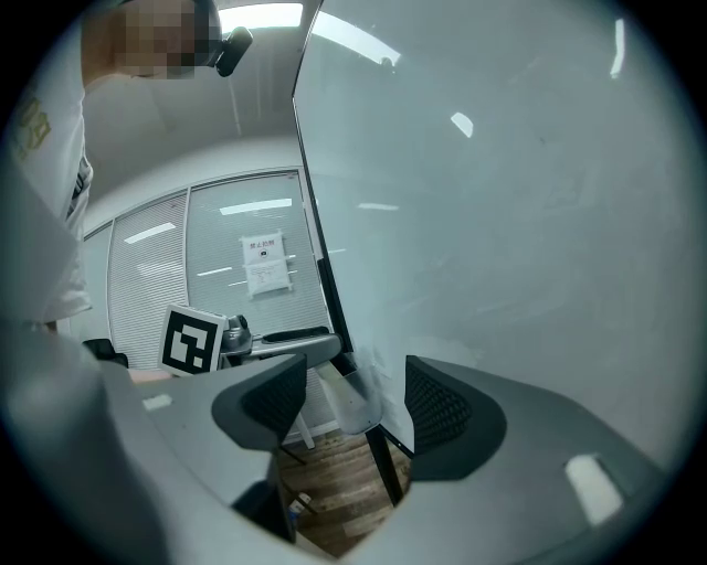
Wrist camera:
**Question:** Looking at this photo, what's the depth of the small translucent box at (363, 412)? I need it in centimeters.
**Answer:** ~18.2 cm

**Question:** Looking at this photo, what's the depth of the point at (204, 340)? I need it in centimeters.
**Answer:** ~11.3 cm

**Question:** Looking at this photo, what's the depth of the point at (439, 174)? I need it in centimeters.
**Answer:** ~8.3 cm

